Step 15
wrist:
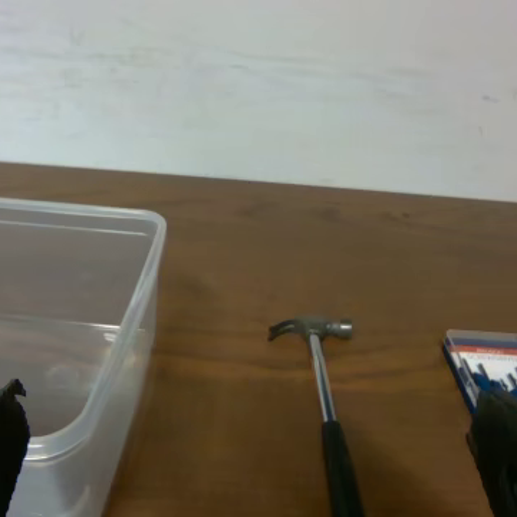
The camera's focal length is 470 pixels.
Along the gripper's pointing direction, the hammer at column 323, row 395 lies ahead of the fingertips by 0.177 m.
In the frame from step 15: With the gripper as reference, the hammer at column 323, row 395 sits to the right.
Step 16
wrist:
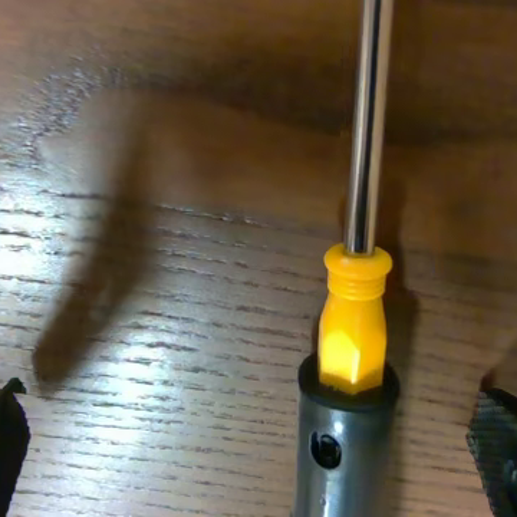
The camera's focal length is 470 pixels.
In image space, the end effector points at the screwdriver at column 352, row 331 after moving up.
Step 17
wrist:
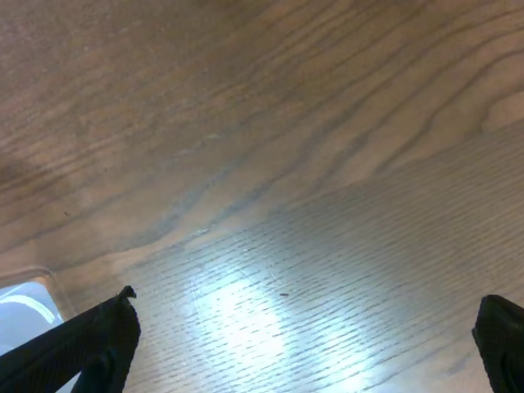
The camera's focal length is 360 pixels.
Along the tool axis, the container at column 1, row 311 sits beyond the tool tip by 0.122 m.
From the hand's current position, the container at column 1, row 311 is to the left.
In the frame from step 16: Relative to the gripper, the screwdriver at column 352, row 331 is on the right.
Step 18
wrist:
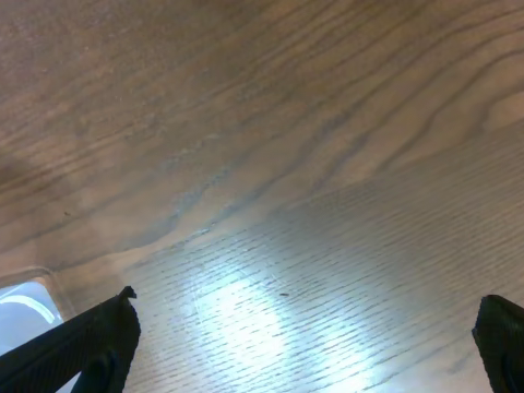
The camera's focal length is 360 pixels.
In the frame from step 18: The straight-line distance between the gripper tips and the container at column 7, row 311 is 0.271 m.
